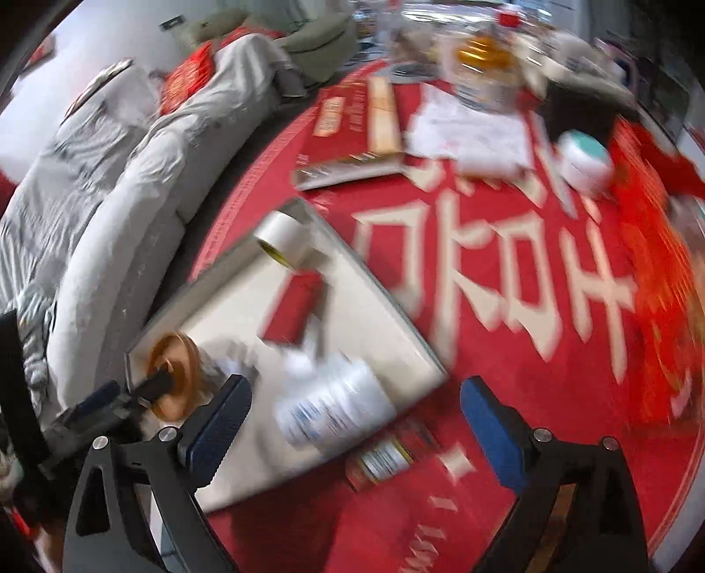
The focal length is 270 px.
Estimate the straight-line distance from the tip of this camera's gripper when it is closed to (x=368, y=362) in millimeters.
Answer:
69

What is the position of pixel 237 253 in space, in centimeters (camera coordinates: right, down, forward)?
(-11.8, -4.8, 25.2)

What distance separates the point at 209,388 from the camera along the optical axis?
19.7cm

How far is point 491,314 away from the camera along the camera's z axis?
0.615 ft

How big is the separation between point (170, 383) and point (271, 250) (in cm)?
15.1

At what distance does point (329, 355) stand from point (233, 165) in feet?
4.500

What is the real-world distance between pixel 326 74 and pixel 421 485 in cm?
189.1

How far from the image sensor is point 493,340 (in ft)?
0.590

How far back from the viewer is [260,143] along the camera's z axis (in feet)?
3.985

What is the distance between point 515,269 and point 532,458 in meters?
0.174

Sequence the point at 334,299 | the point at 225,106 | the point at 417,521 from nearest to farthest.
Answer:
the point at 417,521 < the point at 334,299 < the point at 225,106

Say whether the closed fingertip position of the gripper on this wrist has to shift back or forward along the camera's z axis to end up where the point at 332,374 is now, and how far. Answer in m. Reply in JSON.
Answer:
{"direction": "forward", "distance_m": 0.042}

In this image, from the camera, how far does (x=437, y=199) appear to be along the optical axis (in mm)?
244

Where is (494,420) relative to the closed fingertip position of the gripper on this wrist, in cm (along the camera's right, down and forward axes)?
(4.8, 0.5, -4.9)

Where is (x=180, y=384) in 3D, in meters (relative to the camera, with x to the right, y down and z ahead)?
(-0.141, 0.067, 0.180)

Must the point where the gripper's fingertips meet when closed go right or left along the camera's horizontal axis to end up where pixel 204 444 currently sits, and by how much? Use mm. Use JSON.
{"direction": "left", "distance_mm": 51}

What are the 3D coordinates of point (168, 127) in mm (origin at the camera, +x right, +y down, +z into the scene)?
(-710, -664, 694)

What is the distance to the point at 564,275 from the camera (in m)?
0.180

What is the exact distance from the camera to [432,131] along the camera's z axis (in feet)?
0.916

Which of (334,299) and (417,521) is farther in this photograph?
(334,299)

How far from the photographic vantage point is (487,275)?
20.0 centimetres

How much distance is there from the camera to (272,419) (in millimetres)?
197

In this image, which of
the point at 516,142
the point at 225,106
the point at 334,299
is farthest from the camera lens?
the point at 225,106

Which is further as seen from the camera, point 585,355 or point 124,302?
point 124,302

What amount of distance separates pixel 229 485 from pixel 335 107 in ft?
1.626

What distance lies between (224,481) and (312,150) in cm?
37.0
